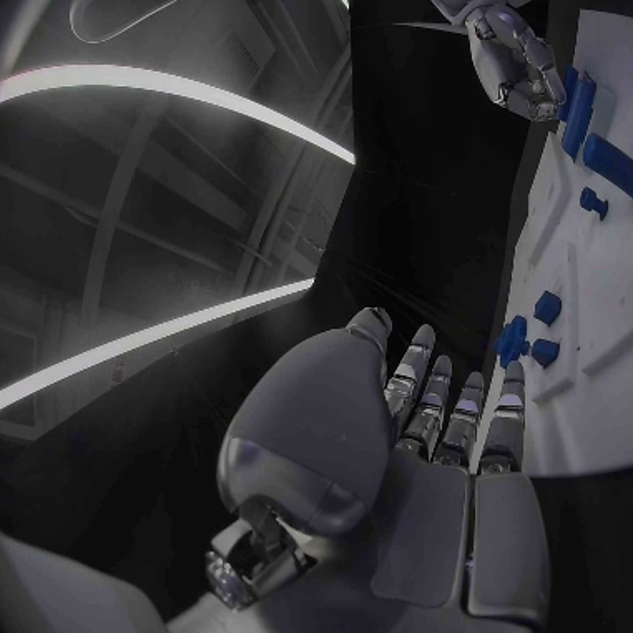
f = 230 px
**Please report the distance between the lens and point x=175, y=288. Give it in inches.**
83.7 inches

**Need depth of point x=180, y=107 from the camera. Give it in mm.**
1468 millimetres

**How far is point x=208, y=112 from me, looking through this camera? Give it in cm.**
165.1 centimetres

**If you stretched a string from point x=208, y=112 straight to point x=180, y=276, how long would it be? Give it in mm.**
1301 millimetres

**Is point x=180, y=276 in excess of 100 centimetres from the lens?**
yes

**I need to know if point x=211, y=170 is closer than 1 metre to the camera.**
no

